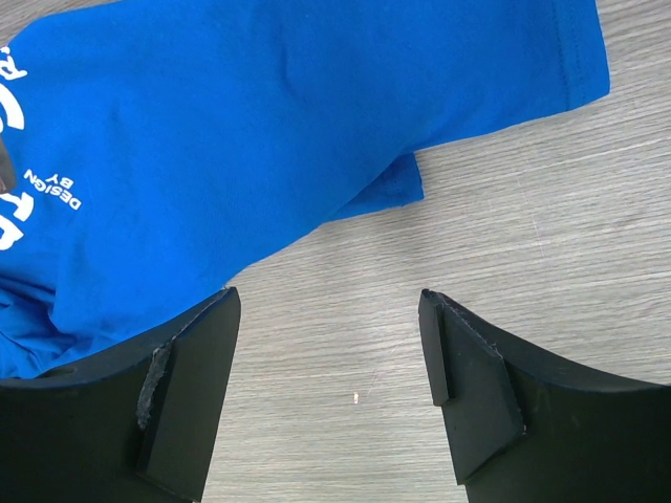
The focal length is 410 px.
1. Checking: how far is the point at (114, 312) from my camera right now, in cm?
About 28.4 centimeters.
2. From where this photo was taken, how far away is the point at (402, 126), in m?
About 0.199 meters.
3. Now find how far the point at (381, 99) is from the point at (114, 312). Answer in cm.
About 22.9 centimeters.
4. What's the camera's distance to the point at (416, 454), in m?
About 0.272 meters.
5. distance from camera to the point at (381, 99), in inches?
About 7.6 inches.
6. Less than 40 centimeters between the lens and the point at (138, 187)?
Yes.
